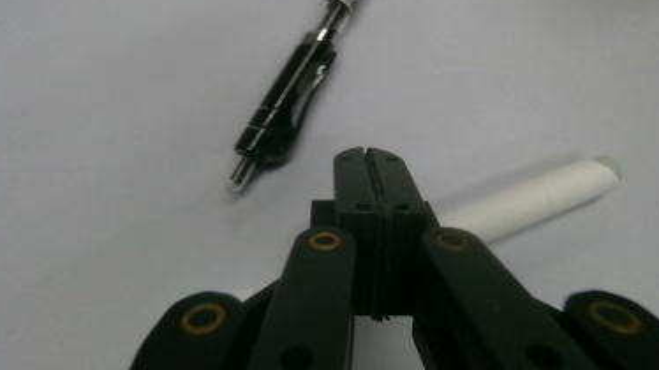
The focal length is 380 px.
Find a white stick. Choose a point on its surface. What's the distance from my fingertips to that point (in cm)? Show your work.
Where the fingertips would meet: at (357, 184), depth ≈ 11.4 cm
White stick: at (506, 212), depth ≈ 11.6 cm
Forward = object depth - fingertip depth = 11.6 - 11.4 = 0.2 cm
Right of the fingertips ≈ 4.6 cm
Down from the fingertips ≈ 0.9 cm
Straight-line distance = sqrt(forward^2 + right^2 + down^2) = sqrt(0.2^2 + 4.6^2 + 0.9^2) = 4.7 cm
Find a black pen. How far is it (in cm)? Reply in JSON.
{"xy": [268, 136], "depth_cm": 12.0}
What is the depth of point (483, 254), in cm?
6.7
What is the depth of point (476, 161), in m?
0.13
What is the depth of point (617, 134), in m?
0.14
